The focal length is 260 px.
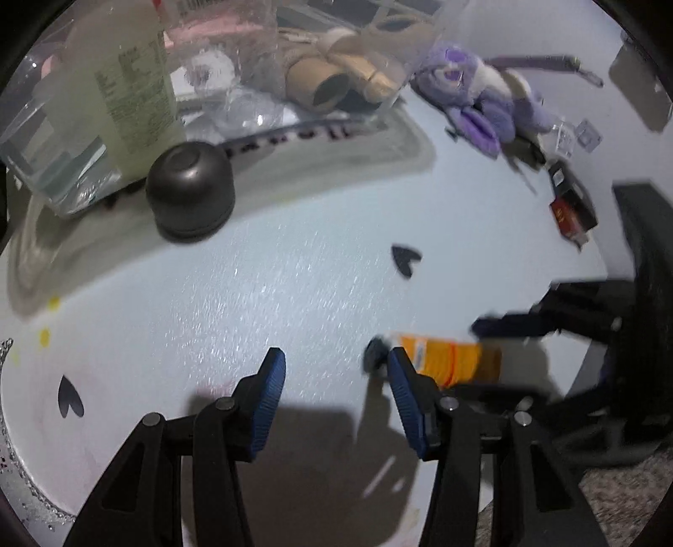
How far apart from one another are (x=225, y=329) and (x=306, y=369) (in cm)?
4.9

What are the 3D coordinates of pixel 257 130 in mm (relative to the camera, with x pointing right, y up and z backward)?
(-58, 120, -164)

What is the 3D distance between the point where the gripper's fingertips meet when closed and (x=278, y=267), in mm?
60

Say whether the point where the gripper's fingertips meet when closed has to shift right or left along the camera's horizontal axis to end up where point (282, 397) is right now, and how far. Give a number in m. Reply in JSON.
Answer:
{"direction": "left", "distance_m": 0.027}

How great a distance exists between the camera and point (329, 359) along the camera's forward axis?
0.453ft

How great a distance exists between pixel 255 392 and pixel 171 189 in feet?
0.357

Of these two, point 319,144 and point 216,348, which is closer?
point 216,348

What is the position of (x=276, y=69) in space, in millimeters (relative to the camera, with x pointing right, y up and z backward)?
(-44, 170, -143)

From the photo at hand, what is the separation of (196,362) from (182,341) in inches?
0.57

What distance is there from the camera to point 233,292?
0.137 m

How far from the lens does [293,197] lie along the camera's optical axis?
0.543ft

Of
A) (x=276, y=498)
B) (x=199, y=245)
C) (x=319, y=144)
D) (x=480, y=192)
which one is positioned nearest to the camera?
(x=276, y=498)

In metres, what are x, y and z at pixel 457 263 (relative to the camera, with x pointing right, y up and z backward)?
(0.094, 0.020, -0.182)

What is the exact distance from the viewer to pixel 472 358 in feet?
0.465

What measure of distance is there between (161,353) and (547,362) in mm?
310

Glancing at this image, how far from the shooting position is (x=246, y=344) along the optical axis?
0.130 meters

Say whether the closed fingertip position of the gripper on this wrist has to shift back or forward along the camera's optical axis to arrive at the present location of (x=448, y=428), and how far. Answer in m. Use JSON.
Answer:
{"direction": "back", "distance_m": 0.064}

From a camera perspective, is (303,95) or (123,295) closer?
(123,295)

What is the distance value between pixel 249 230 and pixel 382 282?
89 millimetres

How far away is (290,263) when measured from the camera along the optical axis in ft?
0.494

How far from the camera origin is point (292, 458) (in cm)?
11.5

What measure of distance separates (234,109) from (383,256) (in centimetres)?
16.5

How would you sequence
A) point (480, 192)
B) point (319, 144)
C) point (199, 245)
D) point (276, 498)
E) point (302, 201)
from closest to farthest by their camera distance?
1. point (276, 498)
2. point (199, 245)
3. point (302, 201)
4. point (319, 144)
5. point (480, 192)

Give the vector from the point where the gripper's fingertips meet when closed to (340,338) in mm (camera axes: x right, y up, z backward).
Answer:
(4, 7, -13)

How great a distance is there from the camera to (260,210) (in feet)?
0.515

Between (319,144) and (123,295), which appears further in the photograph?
(319,144)

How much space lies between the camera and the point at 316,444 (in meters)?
0.120
